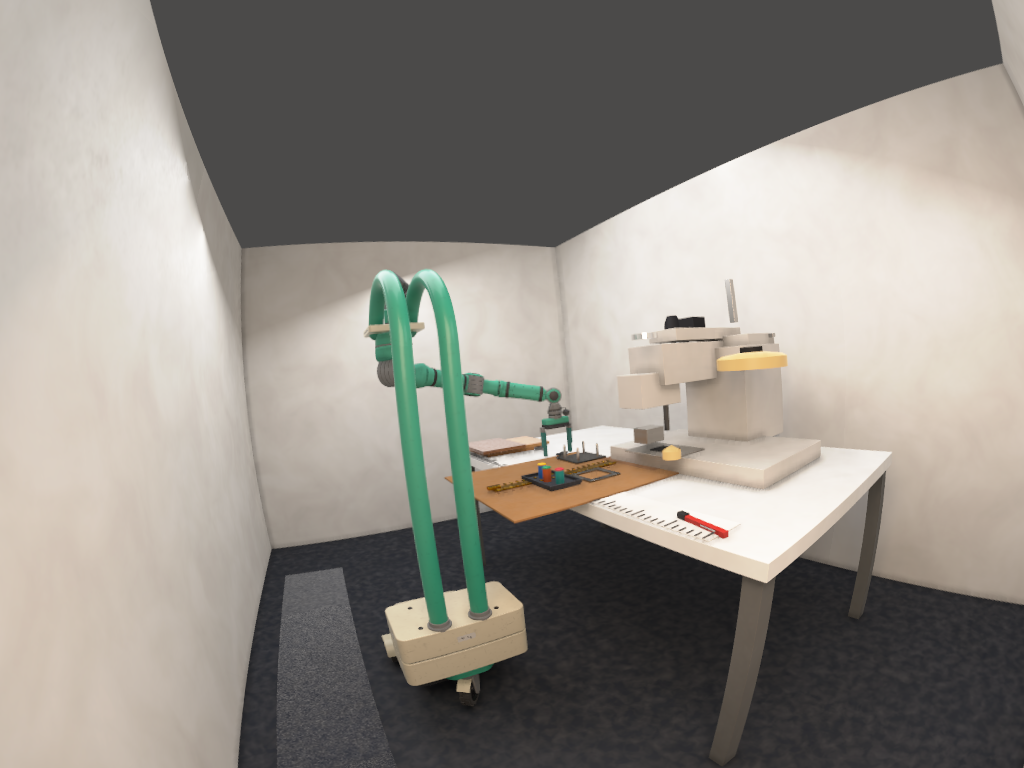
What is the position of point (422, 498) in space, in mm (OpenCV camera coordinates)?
(-252, 323, 1150)

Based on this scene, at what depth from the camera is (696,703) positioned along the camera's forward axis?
1.084 m

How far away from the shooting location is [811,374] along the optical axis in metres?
1.841

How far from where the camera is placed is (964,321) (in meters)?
1.052

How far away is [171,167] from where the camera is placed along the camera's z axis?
107.5 centimetres

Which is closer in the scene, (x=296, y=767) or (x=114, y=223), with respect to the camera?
(x=114, y=223)

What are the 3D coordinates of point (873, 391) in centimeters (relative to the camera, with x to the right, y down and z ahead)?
(173.3, 3.6, 151.9)

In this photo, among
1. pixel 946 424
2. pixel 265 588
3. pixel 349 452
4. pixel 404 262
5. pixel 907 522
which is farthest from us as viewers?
pixel 404 262

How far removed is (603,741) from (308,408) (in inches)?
112.26

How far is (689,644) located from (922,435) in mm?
1424

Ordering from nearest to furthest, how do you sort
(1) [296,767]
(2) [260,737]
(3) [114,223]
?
1. (3) [114,223]
2. (1) [296,767]
3. (2) [260,737]

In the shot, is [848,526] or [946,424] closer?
[946,424]

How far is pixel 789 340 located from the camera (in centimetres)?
194.6

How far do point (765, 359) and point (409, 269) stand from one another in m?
2.794

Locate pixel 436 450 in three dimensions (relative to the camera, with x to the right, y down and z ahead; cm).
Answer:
(-61.7, 54.3, 340.5)

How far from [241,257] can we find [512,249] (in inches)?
92.02

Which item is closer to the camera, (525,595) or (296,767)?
(296,767)

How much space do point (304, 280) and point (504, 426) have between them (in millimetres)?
2063

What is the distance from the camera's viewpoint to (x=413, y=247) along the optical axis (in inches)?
131.23

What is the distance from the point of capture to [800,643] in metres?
1.219

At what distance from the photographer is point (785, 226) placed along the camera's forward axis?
6.083ft

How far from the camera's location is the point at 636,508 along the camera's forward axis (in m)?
1.199

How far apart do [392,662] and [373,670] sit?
96 mm
